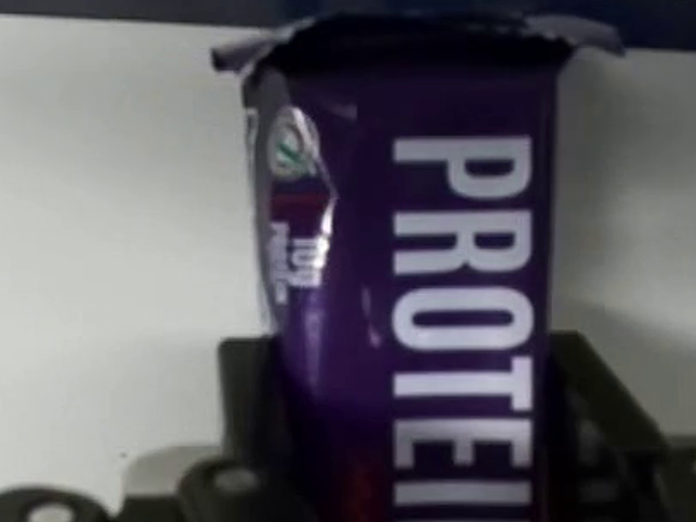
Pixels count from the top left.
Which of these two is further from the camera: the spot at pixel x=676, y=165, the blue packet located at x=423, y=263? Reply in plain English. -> Depth comparison of the spot at pixel x=676, y=165 and the blue packet located at x=423, y=263: the farther is the spot at pixel x=676, y=165.
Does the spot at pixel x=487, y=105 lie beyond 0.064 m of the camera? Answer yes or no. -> yes
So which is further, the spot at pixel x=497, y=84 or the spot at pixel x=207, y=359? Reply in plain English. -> Of the two, the spot at pixel x=497, y=84 and the spot at pixel x=207, y=359, the farther is the spot at pixel x=207, y=359.
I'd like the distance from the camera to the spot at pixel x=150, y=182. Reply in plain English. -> The estimated depth of the spot at pixel x=150, y=182 from the camera is 0.188 m.
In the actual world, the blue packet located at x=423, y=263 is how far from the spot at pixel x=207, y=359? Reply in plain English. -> The actual distance between the blue packet located at x=423, y=263 and the spot at pixel x=207, y=359 is close to 0.069 m.
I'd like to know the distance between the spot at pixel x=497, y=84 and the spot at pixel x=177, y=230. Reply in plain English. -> Going straight from the spot at pixel x=497, y=84 to the spot at pixel x=177, y=230 covers 0.066 m.
